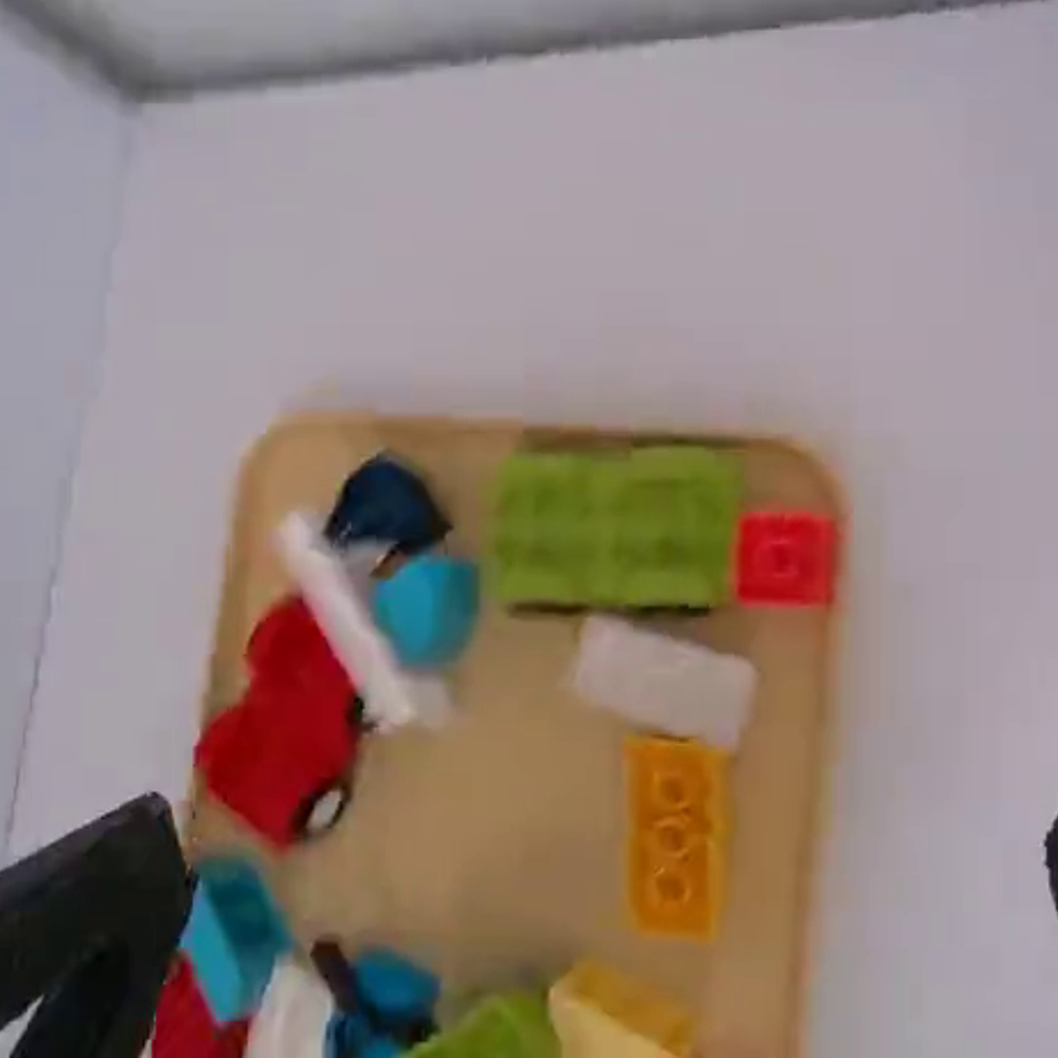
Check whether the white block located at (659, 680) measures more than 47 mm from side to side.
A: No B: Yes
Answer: A: No
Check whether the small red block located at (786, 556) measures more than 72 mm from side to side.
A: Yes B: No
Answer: B: No
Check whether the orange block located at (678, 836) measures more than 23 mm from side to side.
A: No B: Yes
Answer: B: Yes
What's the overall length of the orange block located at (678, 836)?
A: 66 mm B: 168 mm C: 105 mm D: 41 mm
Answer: A: 66 mm
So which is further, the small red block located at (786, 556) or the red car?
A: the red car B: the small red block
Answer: A: the red car
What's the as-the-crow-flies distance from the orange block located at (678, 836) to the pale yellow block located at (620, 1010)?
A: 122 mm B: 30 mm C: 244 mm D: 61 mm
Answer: D: 61 mm
